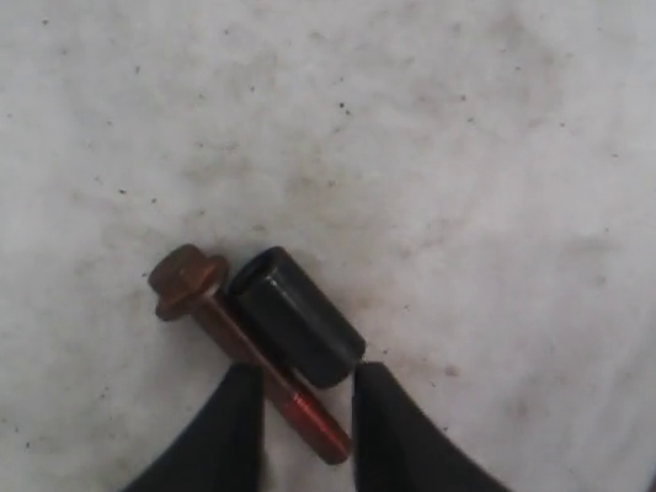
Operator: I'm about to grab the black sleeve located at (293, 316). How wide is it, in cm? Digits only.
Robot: 1.8
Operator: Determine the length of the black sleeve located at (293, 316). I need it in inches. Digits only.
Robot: 1.4
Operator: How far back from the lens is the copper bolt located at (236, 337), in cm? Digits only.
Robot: 14.2
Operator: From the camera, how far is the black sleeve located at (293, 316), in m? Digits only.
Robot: 0.139
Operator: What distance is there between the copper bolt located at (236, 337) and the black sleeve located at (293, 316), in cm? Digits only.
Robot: 1.5
